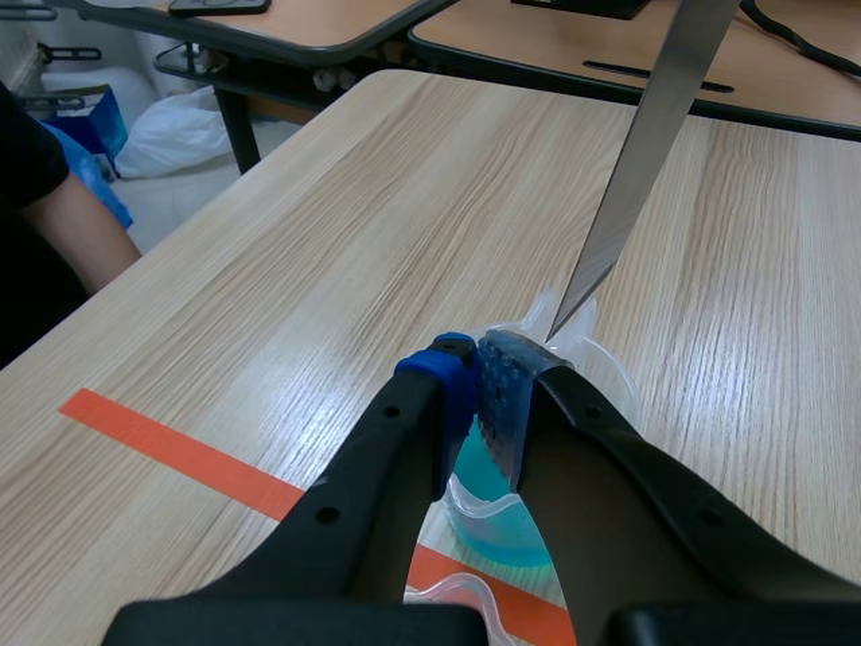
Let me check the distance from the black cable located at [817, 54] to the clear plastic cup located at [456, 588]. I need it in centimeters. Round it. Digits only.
76
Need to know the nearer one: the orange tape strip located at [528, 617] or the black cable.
orange tape strip
